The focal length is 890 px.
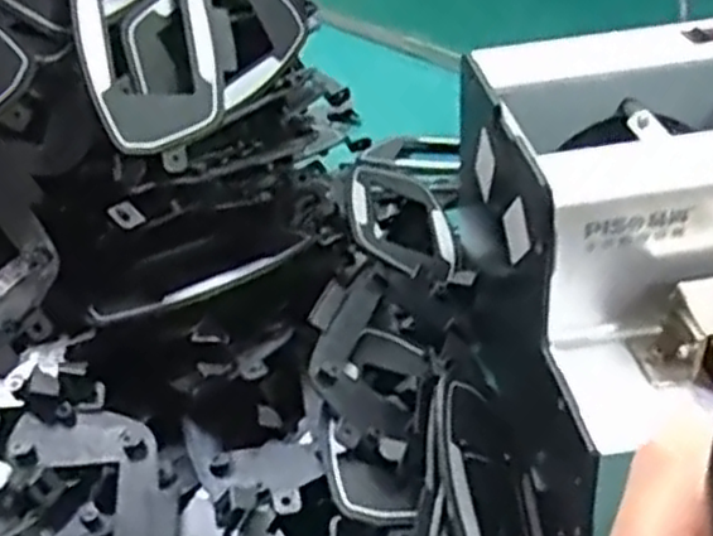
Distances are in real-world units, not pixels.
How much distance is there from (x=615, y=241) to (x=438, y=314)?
11.4 cm

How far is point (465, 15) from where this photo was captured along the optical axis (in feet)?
3.979

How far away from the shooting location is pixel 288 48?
43.5 cm

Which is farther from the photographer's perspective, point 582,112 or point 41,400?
point 582,112

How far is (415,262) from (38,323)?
6.68 inches

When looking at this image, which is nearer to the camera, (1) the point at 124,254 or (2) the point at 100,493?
(2) the point at 100,493

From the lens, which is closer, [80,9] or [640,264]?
[640,264]

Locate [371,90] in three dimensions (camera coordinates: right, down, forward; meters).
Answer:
(0.013, -0.151, 0.758)

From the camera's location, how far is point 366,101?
2.511 feet

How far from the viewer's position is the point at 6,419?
339 mm

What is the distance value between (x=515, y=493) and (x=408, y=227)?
6.74 inches

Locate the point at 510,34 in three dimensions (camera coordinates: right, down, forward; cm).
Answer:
(20.6, -31.2, 119.2)

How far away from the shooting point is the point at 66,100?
15.04 inches

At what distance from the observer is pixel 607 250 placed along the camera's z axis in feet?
1.017

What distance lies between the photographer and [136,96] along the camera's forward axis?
0.377 m

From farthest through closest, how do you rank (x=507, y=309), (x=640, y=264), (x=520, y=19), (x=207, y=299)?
(x=520, y=19) > (x=507, y=309) > (x=207, y=299) > (x=640, y=264)

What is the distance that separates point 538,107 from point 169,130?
157mm

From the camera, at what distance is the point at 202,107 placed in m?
0.382

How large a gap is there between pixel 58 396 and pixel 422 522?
0.144 metres

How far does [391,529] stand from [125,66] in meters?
0.218

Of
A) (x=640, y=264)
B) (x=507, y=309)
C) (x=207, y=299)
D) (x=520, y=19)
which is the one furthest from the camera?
(x=520, y=19)

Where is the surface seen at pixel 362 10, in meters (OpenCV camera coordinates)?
(0.009, -0.348, 1.202)

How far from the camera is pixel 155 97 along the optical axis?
1.247ft
